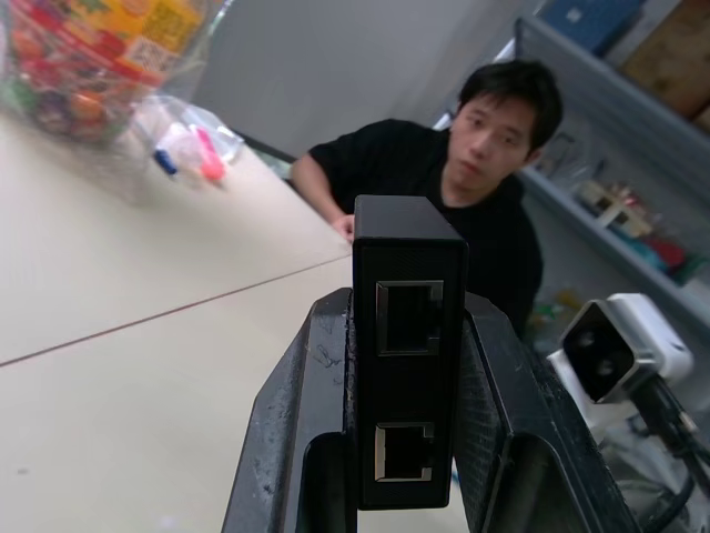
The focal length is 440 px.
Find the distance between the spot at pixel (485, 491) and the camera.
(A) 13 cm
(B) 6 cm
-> (B)
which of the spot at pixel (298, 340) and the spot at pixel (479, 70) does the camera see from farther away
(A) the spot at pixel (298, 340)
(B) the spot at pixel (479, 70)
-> (B)
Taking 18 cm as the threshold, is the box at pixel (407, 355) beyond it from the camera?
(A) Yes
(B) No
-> (B)
